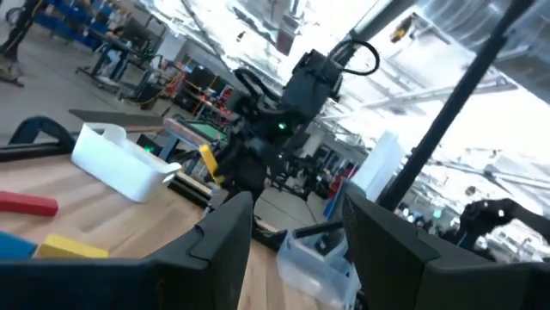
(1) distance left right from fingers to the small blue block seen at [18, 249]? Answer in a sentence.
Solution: I need to move sideways to line up with the small blue block seen at [18, 249], and the move is 28.0 cm to the left.
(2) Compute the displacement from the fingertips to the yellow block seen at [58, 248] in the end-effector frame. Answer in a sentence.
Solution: Expressed in the hand's own frame, the displacement to the yellow block seen at [58, 248] is 27.0 cm to the left, 15.6 cm down and 17.2 cm forward.
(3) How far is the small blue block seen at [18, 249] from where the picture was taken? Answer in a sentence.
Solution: The scene depth at the small blue block seen at [18, 249] is 28.7 cm.
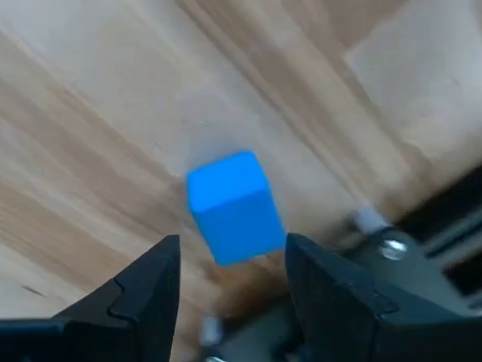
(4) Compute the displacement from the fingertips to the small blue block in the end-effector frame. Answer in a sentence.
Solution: Expressed in the hand's own frame, the displacement to the small blue block is 0.0 cm to the left, 0.6 cm up and 2.1 cm forward.
